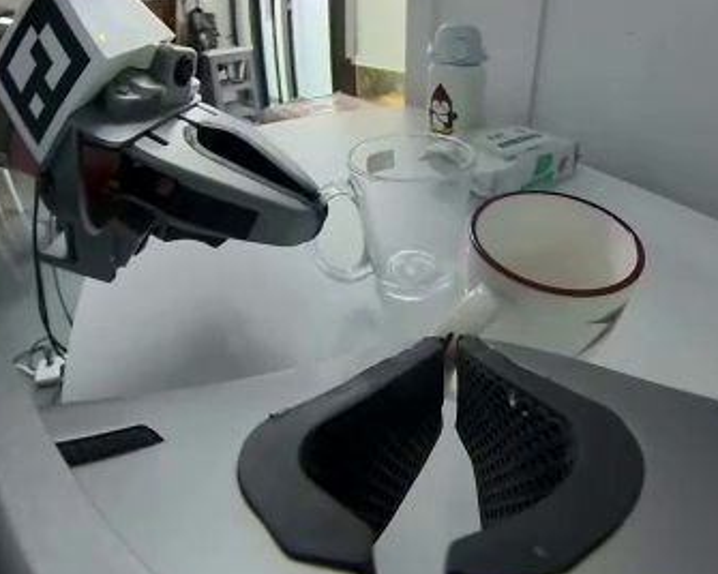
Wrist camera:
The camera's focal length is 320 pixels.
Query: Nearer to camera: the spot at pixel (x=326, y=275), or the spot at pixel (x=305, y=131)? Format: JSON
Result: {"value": "spot at pixel (x=326, y=275)"}
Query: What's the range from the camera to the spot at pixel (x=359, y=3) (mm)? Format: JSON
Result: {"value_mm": 1224}
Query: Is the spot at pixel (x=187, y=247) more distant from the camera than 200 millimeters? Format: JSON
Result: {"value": true}
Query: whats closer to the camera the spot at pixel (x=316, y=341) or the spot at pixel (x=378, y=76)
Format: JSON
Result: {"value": "spot at pixel (x=316, y=341)"}
